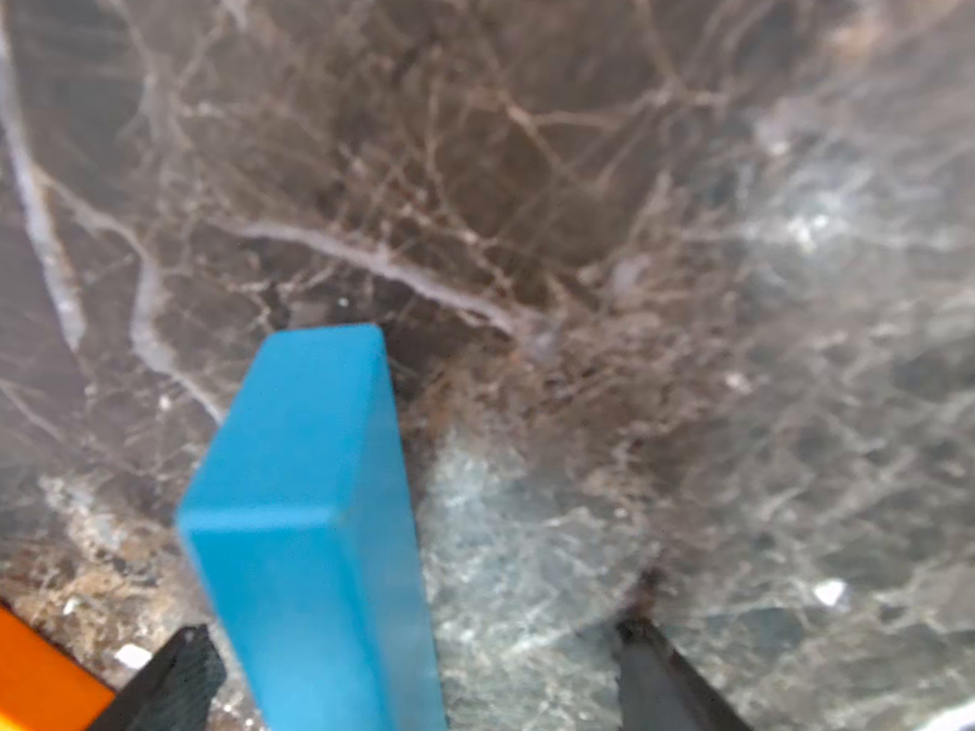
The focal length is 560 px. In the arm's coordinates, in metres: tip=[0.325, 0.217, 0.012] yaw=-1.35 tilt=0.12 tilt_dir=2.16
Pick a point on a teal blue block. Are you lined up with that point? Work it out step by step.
Teal blue block: pixel (297, 529)
Spot straight below the gripper: (416, 634)
Gap right in the picture ≈ -0.007 m
Gap up in the picture ≈ 0.057 m
Picture right, in the arm's axes = (cos(yaw), sin(yaw)) = (cos(-1.35), sin(-1.35)) = (0.219, -0.976)
Picture up, in the arm's axes = (-sin(yaw), cos(yaw)) = (0.976, 0.219)
Move = gap right * picture right + gap up * picture up = -0.007 * (0.219, -0.976) + 0.057 * (0.976, 0.219) = (0.054, 0.019) m
New position = tip + move = (0.325, 0.217) + (0.054, 0.019) = (0.379, 0.236) m
Distance to move = sqrt(0.054^2 + 0.019^2) = 0.057 m
Lined up (within 0.02 m)? 0.057 >= 0.02, so no
